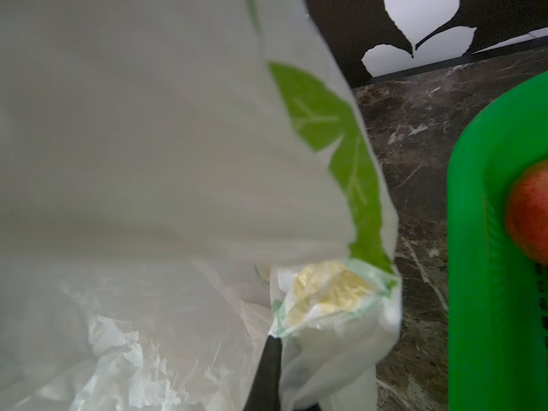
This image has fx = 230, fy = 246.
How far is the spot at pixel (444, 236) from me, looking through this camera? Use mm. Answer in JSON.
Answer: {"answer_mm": 211}
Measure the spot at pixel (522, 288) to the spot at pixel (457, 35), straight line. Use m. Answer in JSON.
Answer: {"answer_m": 0.292}
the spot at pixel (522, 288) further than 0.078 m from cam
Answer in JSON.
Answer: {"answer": true}
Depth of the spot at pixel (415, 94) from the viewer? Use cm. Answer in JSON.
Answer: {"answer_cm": 29.5}
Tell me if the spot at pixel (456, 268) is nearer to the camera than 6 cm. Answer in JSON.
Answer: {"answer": false}
